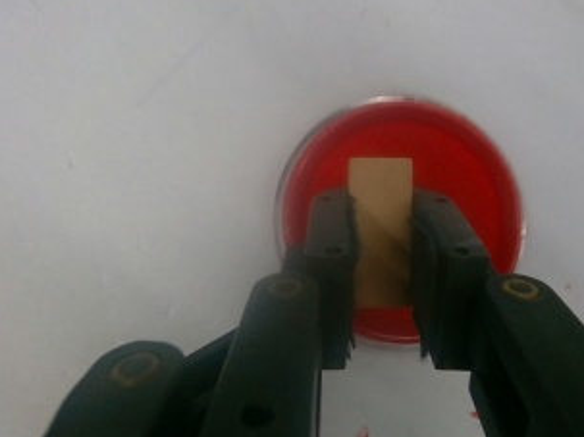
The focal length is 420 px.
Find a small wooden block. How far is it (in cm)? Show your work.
Pixel: (380, 178)
Endpoints: (380, 158), (380, 305)
Size in the image = 305 - 158 = 147 px
Real size ≈ 3.4 cm
Distance from the camera = focal length · real size / size in the image = 420 · 3.4 / 147 = 9.7 cm
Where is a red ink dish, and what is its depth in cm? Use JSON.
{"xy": [392, 128], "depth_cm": 13.4}
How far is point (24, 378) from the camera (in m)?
0.127
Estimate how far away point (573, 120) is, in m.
0.157
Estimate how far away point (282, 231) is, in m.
0.127
